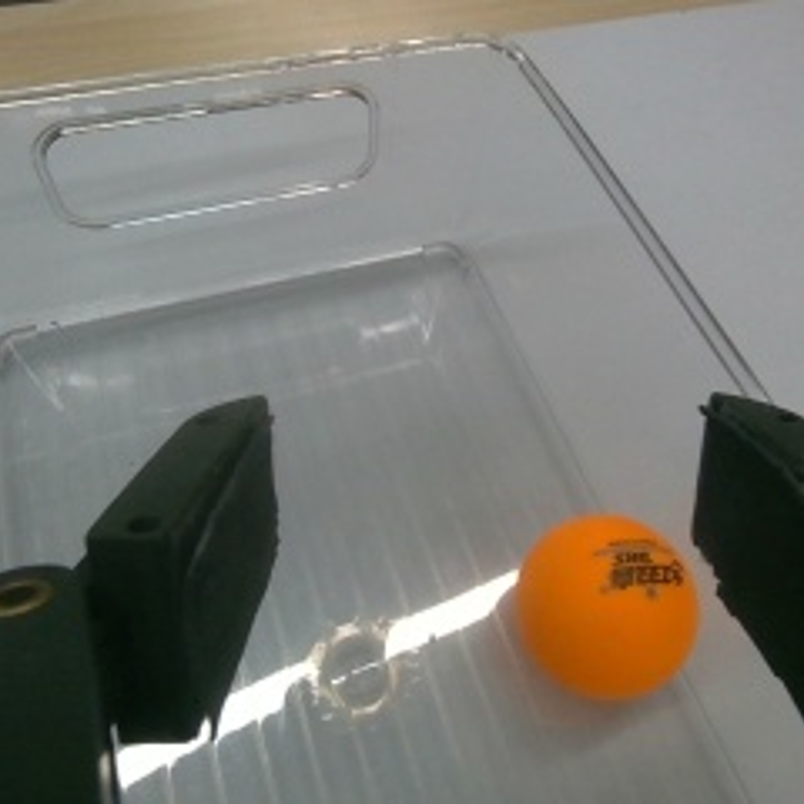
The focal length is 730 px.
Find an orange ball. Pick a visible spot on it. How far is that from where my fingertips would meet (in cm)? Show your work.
Where the fingertips would meet: at (477, 450), depth ≈ 11.4 cm
Orange ball: at (611, 604), depth ≈ 14.9 cm
Ahead = object depth - fingertip depth = 14.9 - 11.4 = 3.5 cm
Right of the fingertips ≈ 3.0 cm
Down from the fingertips ≈ 3.4 cm
Distance = √(ahead² + right² + down²) = √(3.5² + 3.0² + 3.4²) = 5.7 cm
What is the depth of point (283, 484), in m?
0.203
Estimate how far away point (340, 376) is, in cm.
22.3
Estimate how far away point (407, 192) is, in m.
0.265
